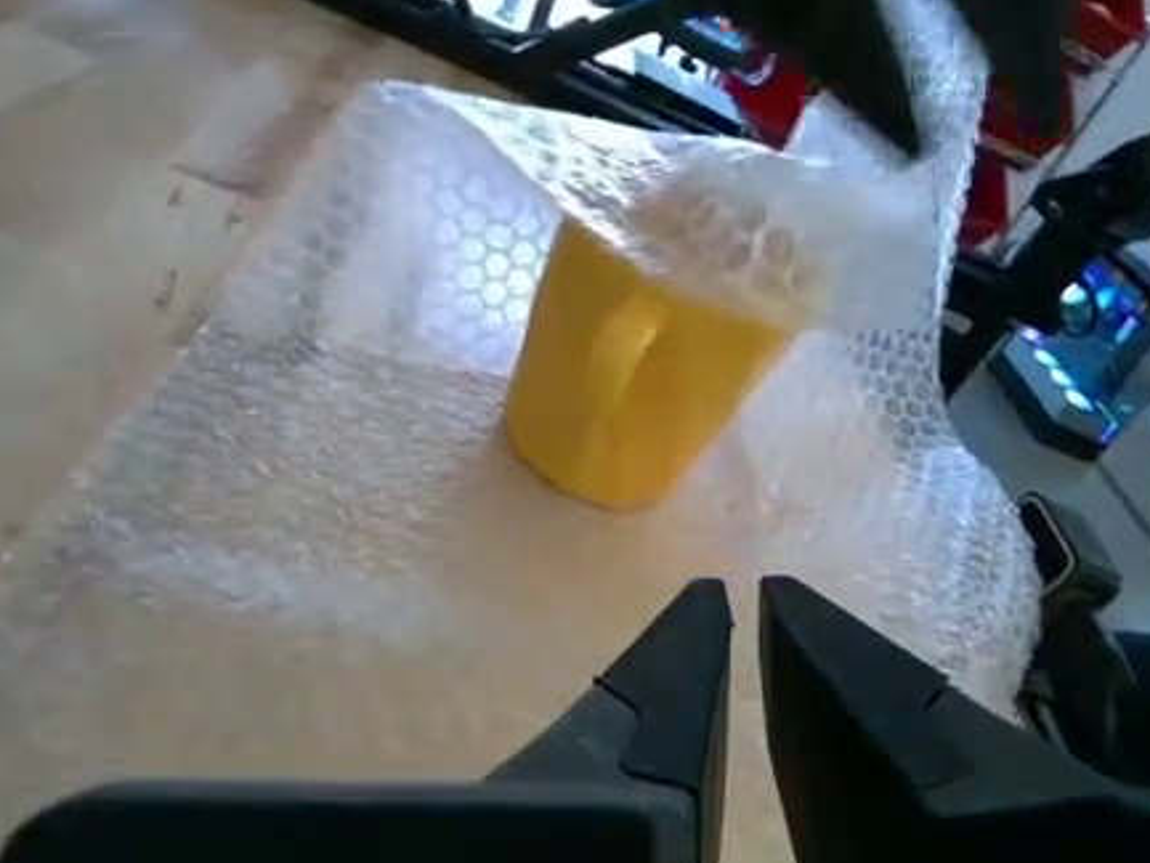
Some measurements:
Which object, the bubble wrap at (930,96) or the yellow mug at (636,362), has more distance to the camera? the yellow mug
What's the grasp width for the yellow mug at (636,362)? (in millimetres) 72 mm
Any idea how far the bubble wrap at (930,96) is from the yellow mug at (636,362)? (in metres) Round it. 0.11 m
